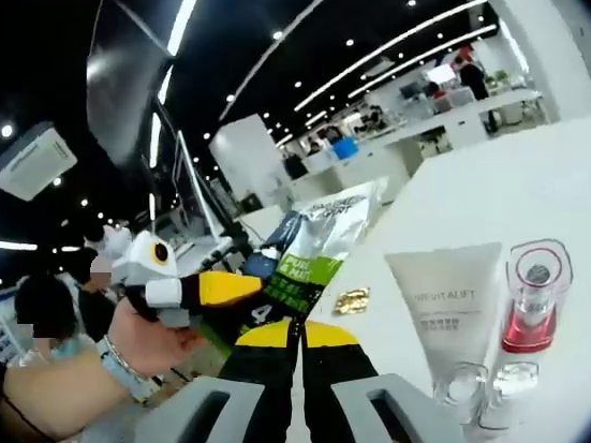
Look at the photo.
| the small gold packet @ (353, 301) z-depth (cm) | 37 |
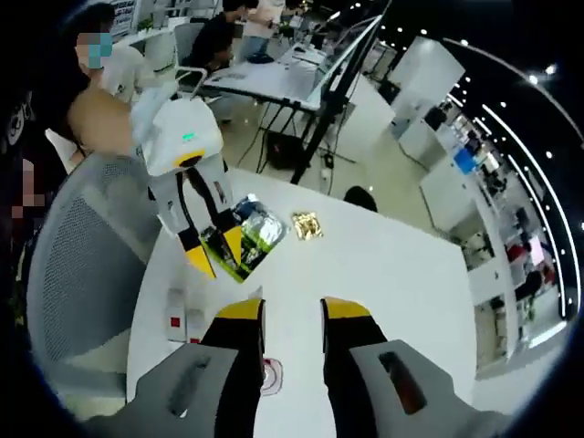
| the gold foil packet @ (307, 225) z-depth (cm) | 43 |
